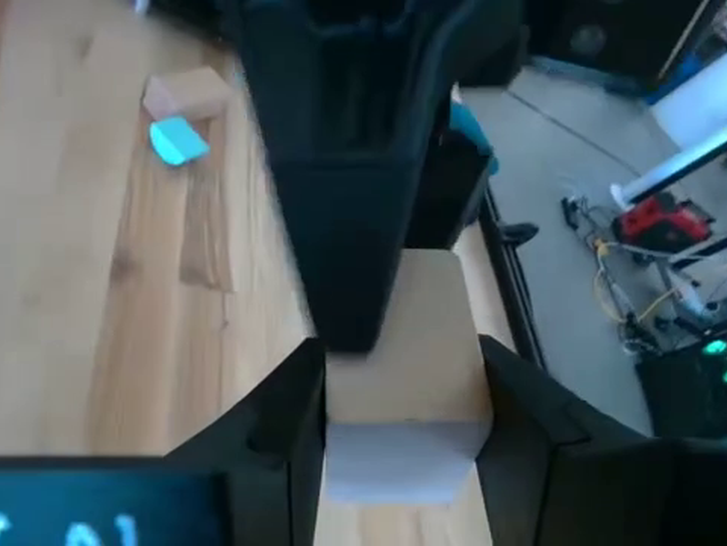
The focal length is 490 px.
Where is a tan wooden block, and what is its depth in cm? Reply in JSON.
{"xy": [188, 93], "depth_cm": 39.6}
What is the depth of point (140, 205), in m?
0.349
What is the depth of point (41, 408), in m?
0.254
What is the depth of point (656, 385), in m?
2.394
